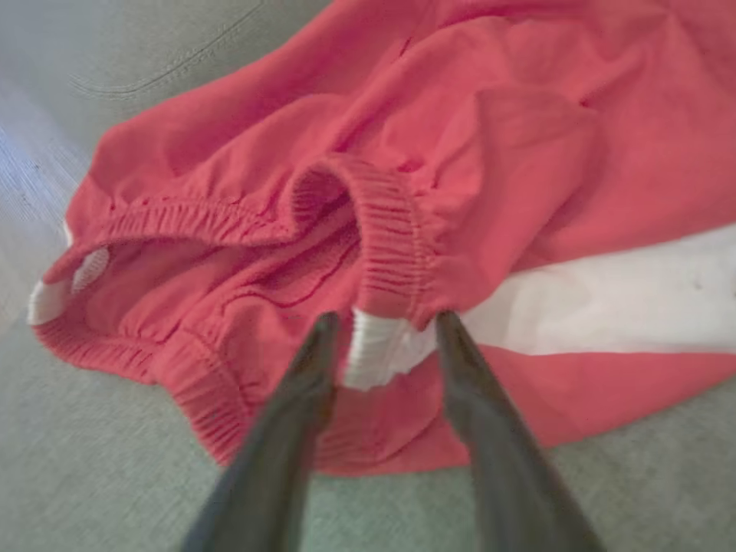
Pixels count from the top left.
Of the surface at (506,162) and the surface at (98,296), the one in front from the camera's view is the surface at (506,162).
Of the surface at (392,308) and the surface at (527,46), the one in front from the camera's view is the surface at (392,308).
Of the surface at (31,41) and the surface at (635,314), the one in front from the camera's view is the surface at (635,314).
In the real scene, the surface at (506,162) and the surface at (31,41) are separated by 46.7 centimetres, point to point.
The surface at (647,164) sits 12.6 centimetres from the camera.
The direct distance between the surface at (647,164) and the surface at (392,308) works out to 10.5 centimetres.
